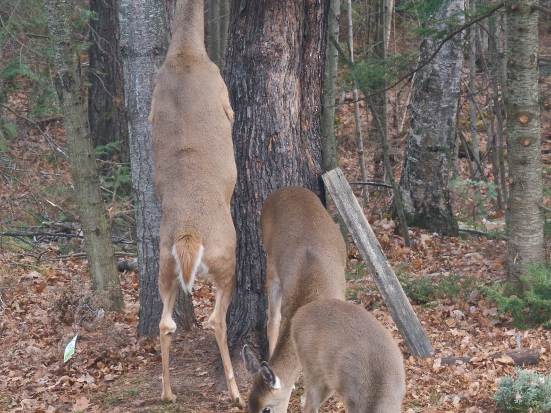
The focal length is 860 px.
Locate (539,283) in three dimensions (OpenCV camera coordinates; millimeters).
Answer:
(2762, 802, 9063)

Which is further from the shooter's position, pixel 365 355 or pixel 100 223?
pixel 100 223

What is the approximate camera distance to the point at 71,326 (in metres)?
9.34

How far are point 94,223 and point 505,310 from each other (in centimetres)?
448

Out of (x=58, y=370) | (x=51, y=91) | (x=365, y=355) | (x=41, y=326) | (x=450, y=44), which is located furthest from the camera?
(x=51, y=91)

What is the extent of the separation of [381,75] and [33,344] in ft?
19.0

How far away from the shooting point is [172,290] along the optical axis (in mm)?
6913

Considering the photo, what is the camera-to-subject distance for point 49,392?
785 cm

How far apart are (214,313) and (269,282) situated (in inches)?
20.5

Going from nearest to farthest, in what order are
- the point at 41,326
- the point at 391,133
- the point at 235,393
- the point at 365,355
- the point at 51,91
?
the point at 365,355, the point at 235,393, the point at 41,326, the point at 51,91, the point at 391,133

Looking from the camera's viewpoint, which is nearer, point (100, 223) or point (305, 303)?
point (305, 303)

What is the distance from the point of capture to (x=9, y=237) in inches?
555

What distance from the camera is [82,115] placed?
9.06 metres

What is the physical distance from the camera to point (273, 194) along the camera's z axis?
284 inches

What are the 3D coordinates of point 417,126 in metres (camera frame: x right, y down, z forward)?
(2.32, -1.31, 14.08)

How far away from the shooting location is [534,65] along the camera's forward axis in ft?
30.3

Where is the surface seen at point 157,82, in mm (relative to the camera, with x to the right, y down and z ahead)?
(-1011, -1063, 7301)

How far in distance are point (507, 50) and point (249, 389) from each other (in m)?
5.69

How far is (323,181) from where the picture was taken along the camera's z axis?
298 inches

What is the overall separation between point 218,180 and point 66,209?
975 cm

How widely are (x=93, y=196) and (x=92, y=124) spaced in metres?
8.70

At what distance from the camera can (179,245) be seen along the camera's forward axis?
22.1 ft

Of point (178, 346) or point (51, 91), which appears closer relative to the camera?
point (178, 346)
